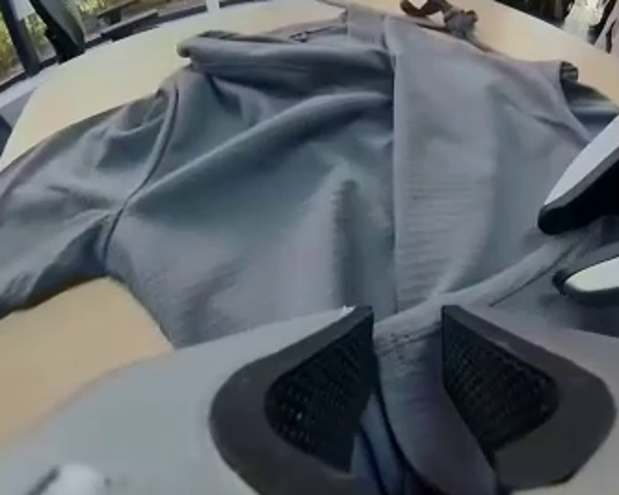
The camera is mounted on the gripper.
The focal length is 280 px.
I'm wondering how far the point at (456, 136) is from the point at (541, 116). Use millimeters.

about 94mm

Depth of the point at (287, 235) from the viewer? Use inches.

about 5.9in

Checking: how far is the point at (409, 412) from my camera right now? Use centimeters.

about 10.0cm

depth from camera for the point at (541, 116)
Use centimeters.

about 15.6cm

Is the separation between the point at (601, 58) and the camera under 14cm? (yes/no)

no

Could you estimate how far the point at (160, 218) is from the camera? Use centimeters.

about 15.9cm

